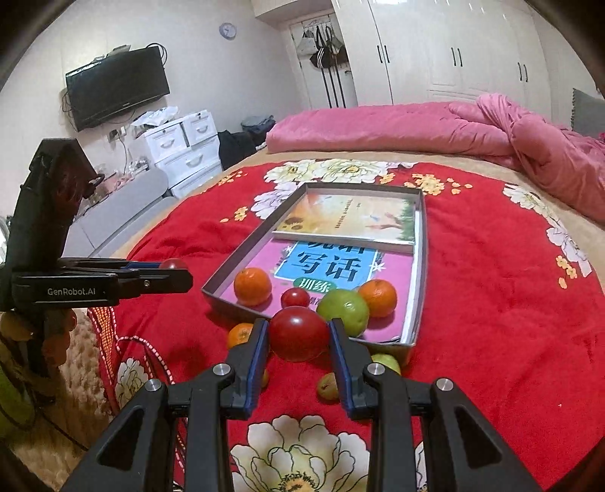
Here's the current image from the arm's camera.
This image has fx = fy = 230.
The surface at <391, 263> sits twenty-six centimetres from the camera.
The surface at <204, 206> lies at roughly fifty centimetres from the camera.
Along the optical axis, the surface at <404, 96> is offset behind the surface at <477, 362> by one hundred sixty-five centimetres.
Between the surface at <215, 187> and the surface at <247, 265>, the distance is forty-two centimetres.
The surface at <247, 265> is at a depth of thirty-one centimetres.
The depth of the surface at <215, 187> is sixty-two centimetres.
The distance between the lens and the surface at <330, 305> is eighteen centimetres.
